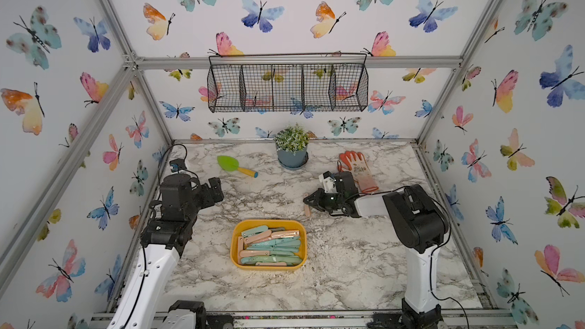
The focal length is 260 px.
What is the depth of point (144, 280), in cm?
45.7
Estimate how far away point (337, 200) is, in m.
0.90
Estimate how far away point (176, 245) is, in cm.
50.9
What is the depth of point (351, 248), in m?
0.91
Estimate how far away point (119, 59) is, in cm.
91.4
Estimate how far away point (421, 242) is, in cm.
55.4
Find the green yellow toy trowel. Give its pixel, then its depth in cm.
(229, 163), 116.1 cm
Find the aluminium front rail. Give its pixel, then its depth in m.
(285, 328), 0.767 m
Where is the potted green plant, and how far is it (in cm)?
(292, 142), 101.0 cm
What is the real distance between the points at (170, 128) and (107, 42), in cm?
42.8
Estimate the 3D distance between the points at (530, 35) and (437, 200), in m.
0.60
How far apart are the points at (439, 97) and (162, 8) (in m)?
1.07
